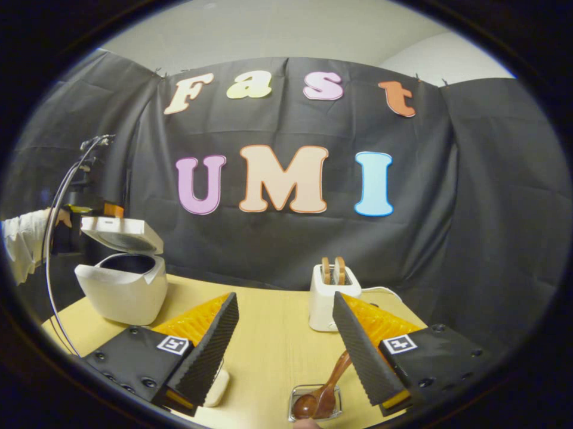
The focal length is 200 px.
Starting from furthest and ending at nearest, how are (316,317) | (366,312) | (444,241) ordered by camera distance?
(444,241) > (316,317) > (366,312)

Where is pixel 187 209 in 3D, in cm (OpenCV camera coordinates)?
(-46.0, -2.9, 80.8)

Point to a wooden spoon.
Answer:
[326, 393]

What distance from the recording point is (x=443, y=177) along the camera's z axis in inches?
27.42

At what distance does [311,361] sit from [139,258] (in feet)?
2.127

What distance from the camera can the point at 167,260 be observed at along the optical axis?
0.840 metres

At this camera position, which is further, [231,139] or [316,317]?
[231,139]

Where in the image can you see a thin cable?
(51, 226)

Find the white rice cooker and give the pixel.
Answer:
[123,293]

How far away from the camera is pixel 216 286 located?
679 mm

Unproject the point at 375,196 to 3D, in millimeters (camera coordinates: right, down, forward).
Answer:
(376, -90, 750)

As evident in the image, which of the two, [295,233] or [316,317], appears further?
[295,233]

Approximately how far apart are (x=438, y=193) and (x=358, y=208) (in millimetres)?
443

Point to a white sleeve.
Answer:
(29,238)

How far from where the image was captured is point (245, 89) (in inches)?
29.65

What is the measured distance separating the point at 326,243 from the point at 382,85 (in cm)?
103.1

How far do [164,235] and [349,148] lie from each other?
39.42 inches

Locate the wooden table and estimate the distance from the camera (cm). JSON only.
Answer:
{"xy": [271, 345], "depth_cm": 38.1}

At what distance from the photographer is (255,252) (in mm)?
812

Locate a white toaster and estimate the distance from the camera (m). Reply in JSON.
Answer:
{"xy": [322, 302], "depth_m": 0.427}

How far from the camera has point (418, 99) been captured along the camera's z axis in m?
0.702

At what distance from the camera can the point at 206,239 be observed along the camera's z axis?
0.820 meters

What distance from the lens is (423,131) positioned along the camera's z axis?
2.325 ft
